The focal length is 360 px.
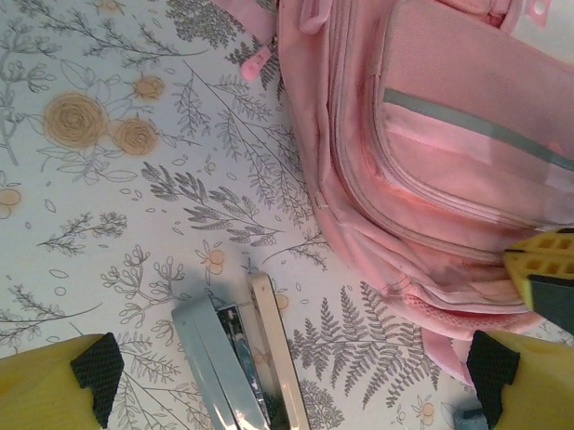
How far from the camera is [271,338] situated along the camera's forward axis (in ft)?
0.751

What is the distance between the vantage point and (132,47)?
0.267m

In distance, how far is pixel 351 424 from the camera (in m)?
0.275

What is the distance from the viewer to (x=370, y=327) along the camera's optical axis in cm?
29.0

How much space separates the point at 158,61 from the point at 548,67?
1.025 feet

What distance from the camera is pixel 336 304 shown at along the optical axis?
0.284m

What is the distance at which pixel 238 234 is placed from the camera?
271 mm

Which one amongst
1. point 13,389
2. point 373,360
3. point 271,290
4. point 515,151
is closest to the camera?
point 13,389

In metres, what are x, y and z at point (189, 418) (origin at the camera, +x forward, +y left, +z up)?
(0.245, 0.067, -0.139)

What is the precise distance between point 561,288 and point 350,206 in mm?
135

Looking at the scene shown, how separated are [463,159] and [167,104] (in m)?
0.216

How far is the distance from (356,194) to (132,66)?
0.618ft

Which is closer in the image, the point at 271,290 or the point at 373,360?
the point at 271,290

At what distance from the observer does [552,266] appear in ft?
0.756

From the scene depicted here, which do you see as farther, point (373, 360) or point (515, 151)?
point (373, 360)

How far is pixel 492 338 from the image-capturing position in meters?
0.084

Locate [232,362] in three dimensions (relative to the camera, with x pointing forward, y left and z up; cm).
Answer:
(22.4, 3.4, -9.2)

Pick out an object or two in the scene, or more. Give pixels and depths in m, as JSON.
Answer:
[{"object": "bag", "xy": [434, 179], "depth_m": 0.248}, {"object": "stapler", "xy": [239, 365], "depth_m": 0.225}]
